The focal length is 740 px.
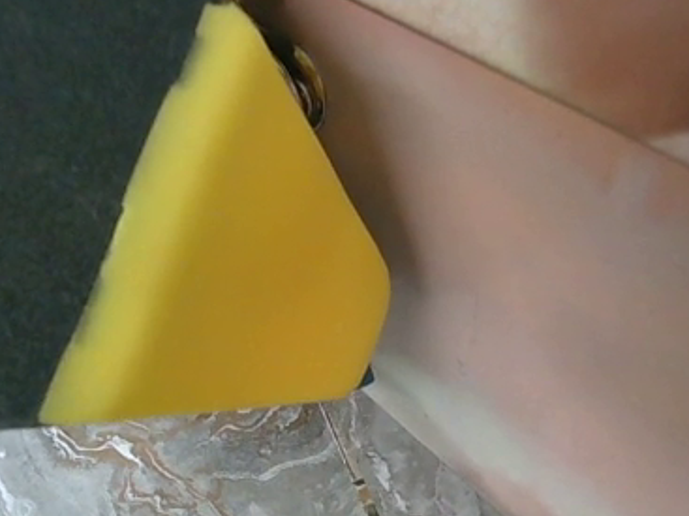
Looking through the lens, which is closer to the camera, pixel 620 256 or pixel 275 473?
pixel 620 256

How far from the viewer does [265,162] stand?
64 mm

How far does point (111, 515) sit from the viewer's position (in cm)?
17.7

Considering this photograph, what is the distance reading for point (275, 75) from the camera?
6.4cm

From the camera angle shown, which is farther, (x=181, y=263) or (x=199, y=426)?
(x=199, y=426)

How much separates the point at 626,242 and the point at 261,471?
127 mm

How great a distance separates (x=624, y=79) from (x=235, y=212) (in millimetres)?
36

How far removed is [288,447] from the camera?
0.593 ft

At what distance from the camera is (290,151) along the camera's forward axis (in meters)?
0.066

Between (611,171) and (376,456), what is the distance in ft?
0.398

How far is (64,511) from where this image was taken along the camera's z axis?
17.9 centimetres

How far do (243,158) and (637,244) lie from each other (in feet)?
0.132

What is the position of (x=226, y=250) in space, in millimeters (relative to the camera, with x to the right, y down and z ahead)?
(-10, -1, 62)

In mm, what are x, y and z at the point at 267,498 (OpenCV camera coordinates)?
(-19, 58, 174)

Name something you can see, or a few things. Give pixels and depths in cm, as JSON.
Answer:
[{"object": "thin metal key", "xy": [357, 475], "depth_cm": 17.4}]

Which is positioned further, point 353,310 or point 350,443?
point 350,443

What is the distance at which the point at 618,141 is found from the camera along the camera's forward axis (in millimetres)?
69

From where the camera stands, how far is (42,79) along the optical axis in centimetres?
5.4
